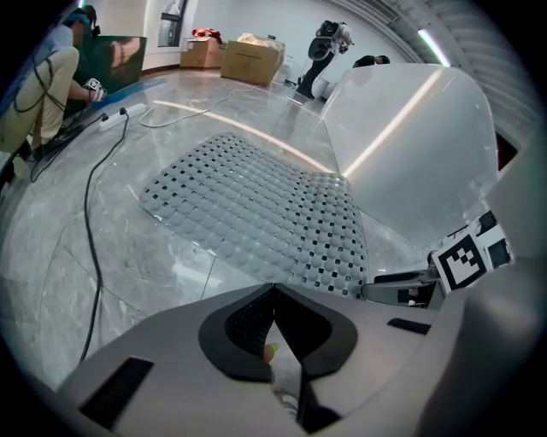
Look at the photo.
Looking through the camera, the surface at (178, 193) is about 23.4 centimetres away.
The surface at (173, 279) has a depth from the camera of 16.8 centimetres.
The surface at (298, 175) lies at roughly 38.7 centimetres from the camera.
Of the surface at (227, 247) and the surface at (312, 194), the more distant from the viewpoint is the surface at (312, 194).
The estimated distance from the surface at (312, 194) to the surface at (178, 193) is 32.7 centimetres.
